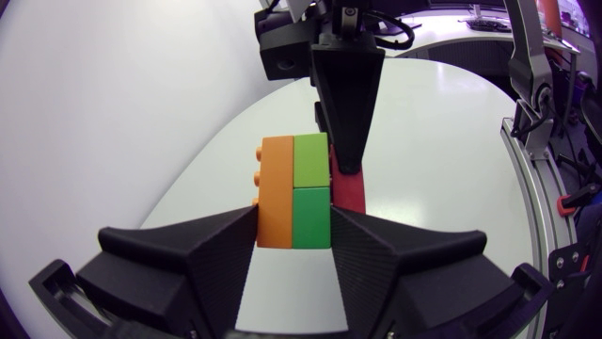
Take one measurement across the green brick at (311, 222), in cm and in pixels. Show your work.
True size ≈ 3.0 cm
Edge pixels: (311, 187), (311, 248)
Size in pixels = 248 − 187 = 61 px
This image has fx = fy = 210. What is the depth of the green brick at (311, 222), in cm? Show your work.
Distance = focal length × true size / size in pixels = 210 × 3.0 / 61 = 10.3 cm
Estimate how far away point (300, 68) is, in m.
0.190
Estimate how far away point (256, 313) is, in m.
0.233
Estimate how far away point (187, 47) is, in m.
0.674
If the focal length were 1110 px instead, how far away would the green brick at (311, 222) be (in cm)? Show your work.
Distance = focal length × true size / size in pixels = 1110 × 3.0 / 61 = 54.6 cm
